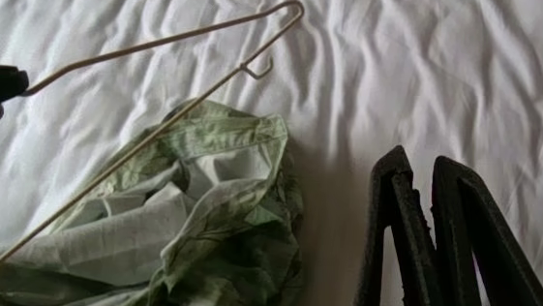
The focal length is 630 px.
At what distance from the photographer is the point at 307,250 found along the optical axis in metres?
0.612

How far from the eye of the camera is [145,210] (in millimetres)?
600

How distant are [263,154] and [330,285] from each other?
142mm

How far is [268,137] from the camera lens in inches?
24.82

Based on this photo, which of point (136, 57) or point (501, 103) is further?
point (136, 57)

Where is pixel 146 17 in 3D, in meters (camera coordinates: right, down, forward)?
(-0.138, -0.152, 0.757)

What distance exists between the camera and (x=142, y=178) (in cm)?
64.9

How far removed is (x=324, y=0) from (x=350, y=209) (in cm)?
23.2

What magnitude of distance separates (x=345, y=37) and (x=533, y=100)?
8.16 inches

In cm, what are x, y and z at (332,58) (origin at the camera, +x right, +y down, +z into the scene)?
(6.5, -9.8, 66.1)

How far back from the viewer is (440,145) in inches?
23.30

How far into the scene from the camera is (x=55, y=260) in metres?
0.578

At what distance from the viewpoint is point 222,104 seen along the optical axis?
0.690 metres

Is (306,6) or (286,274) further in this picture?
(306,6)

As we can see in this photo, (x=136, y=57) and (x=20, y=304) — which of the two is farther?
(x=136, y=57)

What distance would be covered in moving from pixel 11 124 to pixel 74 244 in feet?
0.830

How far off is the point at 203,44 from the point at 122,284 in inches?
10.95

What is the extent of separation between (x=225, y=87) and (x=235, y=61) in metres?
0.031

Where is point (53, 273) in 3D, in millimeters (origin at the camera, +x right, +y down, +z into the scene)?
(-191, 109, 588)

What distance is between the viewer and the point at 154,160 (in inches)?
25.92

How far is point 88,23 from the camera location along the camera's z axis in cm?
78.1
